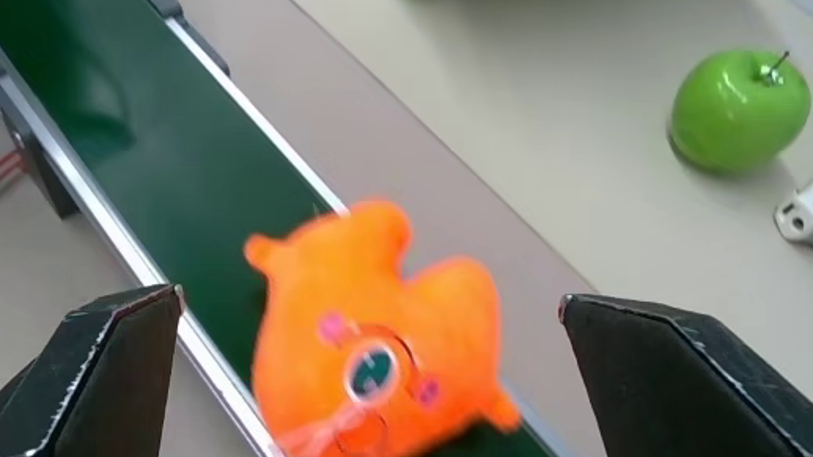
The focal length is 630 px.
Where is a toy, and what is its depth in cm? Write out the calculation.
Pixel: (378, 361)
Edge pixels: (254, 375), (498, 302)
Size in pixels = √((498 − 254)² + (375 − 302)²) = 255 px
Actual size ≈ 8.4 cm
Depth = focal length × actual size / size in pixels = 630 × 8.4 / 255 = 20.8 cm
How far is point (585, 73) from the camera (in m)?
0.459
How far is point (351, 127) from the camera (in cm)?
40.1
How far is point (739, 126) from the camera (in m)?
0.379
